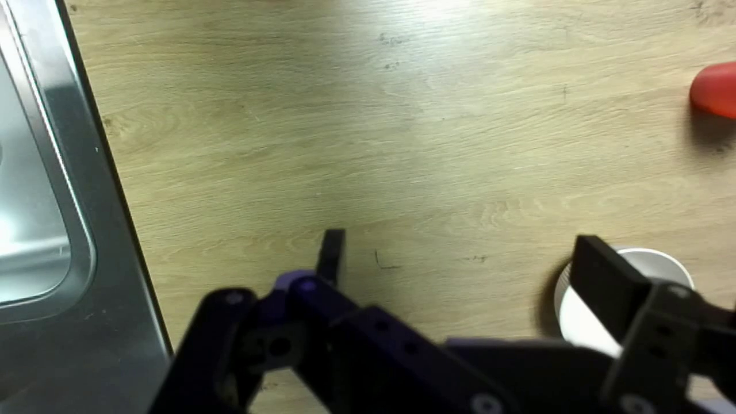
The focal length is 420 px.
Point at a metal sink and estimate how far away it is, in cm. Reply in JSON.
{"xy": [35, 190], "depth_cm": 48.5}
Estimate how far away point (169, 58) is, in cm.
44.9
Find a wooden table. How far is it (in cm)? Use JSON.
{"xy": [403, 144], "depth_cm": 47.5}
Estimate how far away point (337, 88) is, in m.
0.459
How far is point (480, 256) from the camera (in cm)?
51.2
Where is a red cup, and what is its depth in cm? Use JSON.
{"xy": [718, 91], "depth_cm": 41.8}
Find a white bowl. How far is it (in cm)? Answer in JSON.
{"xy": [586, 325], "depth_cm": 51.4}
